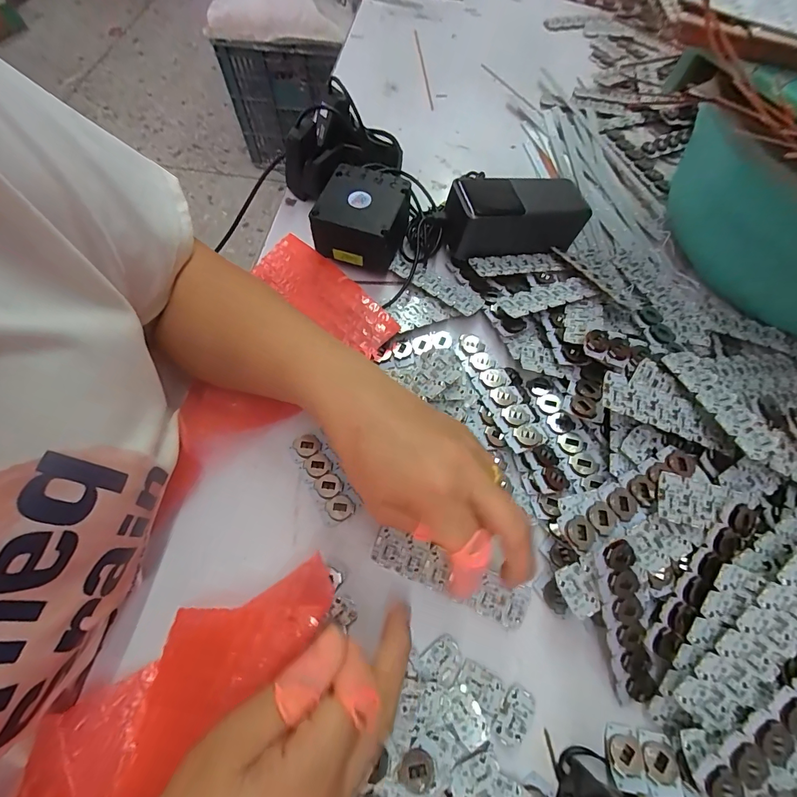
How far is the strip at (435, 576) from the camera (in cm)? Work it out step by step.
Endpoints: (377, 534), (528, 607)
Real size ≈ 11.5 cm
Apparent size = √((528 − 377)² + (607 − 534)²) = 168 px
Focal length ≈ 390 px
Distance from the camera = focal length × real size ÷ apparent size = 390 × 11.5 ÷ 168 = 26.7 cm
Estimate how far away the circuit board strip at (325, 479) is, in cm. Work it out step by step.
Endpoints: (301, 434), (346, 520)
Real size ≈ 7.3 cm
Apparent size = √((346 − 301)² + (520 − 434)²) = 97 px
Distance from the camera = focal length × real size ÷ apparent size = 390 × 7.3 ÷ 97 = 29.4 cm
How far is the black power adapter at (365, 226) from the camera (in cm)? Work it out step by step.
Endpoints: (373, 167), (343, 263)
Real size ≈ 9.2 cm
Apparent size = √((373 − 343)² + (263 − 167)²) = 101 px
Distance from the camera = focal length × real size ÷ apparent size = 390 × 9.2 ÷ 101 = 35.5 cm
